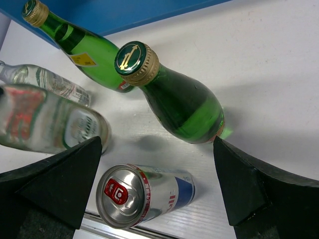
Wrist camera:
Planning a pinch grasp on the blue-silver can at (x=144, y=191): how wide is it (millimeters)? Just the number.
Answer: 50
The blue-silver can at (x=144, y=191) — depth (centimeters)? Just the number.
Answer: 15.7
